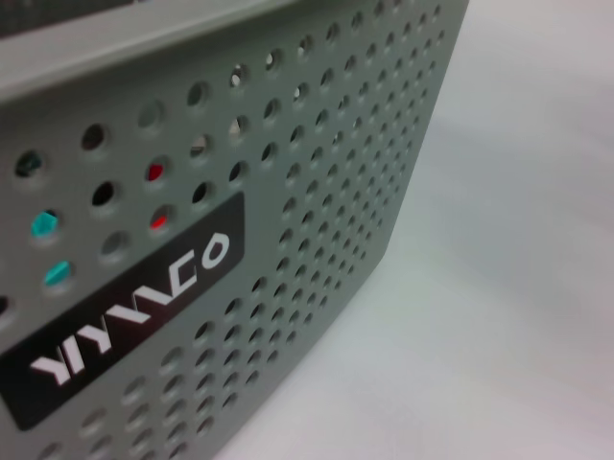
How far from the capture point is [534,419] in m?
0.22

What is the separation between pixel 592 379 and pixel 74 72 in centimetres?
23.9

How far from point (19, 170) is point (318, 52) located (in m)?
0.07

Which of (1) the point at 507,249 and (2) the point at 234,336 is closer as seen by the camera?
(2) the point at 234,336

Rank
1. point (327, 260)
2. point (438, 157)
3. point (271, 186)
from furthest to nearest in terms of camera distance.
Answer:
point (438, 157), point (327, 260), point (271, 186)

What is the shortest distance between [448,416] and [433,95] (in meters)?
0.12

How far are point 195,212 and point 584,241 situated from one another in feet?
0.85

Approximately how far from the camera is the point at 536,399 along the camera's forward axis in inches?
9.08

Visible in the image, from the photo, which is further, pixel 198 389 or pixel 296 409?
pixel 296 409

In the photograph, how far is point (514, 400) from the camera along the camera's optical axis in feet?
0.75

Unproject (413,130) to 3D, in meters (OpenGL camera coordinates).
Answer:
(0.040, 0.037, -0.209)

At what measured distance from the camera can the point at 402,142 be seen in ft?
0.67

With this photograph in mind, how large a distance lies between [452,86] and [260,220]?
1.091 feet

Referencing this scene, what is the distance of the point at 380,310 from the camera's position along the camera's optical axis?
0.26 metres

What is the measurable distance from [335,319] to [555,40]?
0.40m

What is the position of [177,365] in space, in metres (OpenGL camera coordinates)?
(-0.028, -0.030, -0.134)

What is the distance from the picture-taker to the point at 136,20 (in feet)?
0.25

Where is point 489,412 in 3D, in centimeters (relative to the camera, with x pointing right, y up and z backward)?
(7.2, -6.8, -22.4)

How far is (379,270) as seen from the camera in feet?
0.90

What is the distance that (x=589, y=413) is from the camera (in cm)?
22.8

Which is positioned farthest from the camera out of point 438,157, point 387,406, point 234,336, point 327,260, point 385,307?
point 438,157

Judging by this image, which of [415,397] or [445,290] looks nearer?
[415,397]

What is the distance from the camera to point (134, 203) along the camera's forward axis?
0.319ft
